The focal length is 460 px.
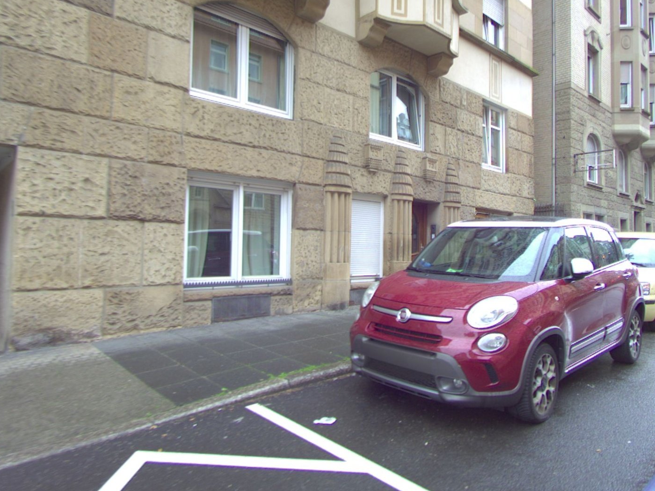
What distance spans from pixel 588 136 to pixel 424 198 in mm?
10018

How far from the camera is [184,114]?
6.54 m

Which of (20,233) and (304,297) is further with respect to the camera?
(304,297)

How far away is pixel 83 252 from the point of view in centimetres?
567

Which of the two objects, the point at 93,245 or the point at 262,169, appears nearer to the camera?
the point at 93,245

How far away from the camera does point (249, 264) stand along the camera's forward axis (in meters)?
8.07

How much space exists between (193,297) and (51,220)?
2.12 metres

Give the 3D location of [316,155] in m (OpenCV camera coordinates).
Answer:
(-0.20, -1.55, 8.19)

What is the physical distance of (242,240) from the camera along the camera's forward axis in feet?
24.3

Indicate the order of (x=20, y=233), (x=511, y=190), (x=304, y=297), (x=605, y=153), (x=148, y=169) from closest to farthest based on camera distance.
1. (x=20, y=233)
2. (x=148, y=169)
3. (x=304, y=297)
4. (x=511, y=190)
5. (x=605, y=153)

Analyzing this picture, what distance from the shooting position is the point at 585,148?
16775 mm

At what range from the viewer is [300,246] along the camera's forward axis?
7976mm

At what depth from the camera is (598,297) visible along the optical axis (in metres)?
4.57

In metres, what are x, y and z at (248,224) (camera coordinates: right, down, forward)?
(-1.39, -0.36, 8.15)

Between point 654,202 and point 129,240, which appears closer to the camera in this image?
point 129,240

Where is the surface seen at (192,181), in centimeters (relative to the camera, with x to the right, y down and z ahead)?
(-202, -93, 689)

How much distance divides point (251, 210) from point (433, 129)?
16.0ft

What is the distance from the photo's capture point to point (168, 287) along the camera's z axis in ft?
21.1

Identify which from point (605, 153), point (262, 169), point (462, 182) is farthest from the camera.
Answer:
point (605, 153)

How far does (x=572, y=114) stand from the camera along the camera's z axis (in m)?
16.2

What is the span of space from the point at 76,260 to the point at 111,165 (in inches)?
48.4

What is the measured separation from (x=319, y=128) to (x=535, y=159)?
1185 centimetres

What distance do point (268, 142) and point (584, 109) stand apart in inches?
562
